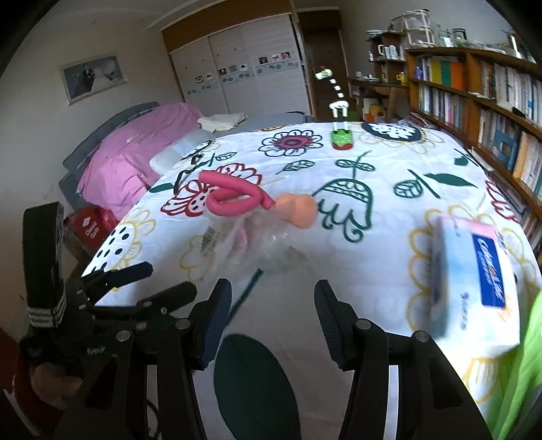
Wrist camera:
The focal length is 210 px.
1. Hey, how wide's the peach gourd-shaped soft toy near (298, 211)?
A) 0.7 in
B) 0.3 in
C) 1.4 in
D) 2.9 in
C
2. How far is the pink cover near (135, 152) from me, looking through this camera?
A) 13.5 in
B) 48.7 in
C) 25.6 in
B
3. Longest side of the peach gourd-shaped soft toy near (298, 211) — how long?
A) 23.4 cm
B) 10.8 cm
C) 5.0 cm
C
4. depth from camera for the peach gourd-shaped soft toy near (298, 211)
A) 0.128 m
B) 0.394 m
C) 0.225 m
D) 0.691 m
C
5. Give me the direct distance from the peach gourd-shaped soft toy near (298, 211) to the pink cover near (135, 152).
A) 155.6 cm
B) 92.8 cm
A
